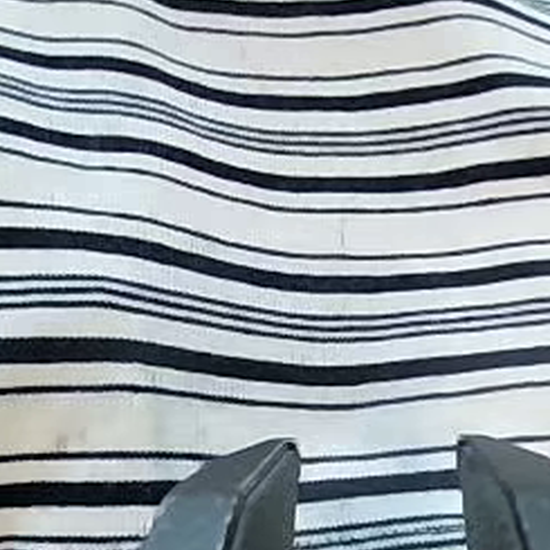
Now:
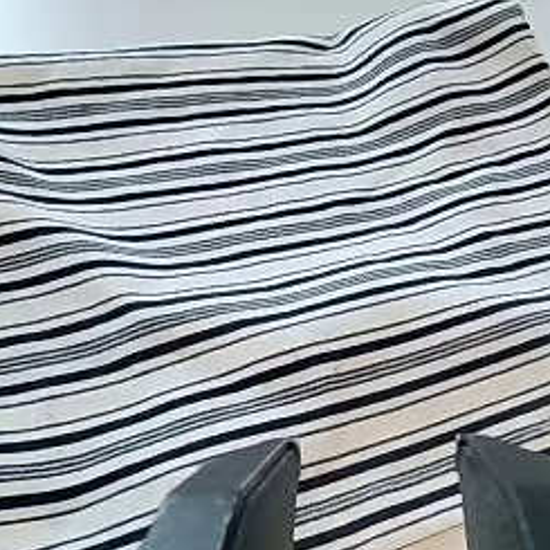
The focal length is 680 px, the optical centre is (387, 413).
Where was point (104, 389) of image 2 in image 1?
[426, 214]
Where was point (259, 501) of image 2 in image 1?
on the gripper
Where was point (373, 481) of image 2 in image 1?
out of view
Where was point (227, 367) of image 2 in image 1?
out of view
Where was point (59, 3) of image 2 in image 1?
out of view
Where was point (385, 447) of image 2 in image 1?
out of view
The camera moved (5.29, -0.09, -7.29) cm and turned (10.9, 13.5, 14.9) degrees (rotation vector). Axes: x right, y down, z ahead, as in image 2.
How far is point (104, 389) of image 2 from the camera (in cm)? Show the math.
In image 1: (426, 214)
Lens distortion: small
Without the rotation = (426, 214) rotated by (-10.9, -13.5, -14.9) degrees = (232, 362)
Parallax in x = 232 - 104 = 128 px
Pixels from centre = 232 - 387 = -155 px
Depth = (focal length × move right - pixels from centre × move ahead) / parallax = (680 × 5.29 - (-155) × (-7.29)) / 128 = (3597.2 - 1129.95) / 128 = 2467.25 / 128 = 19.3 cm
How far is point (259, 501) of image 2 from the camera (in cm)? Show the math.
In image 1: it moves with the camera, so can't triangulate
Estimated depth ≈ 8.1 cm
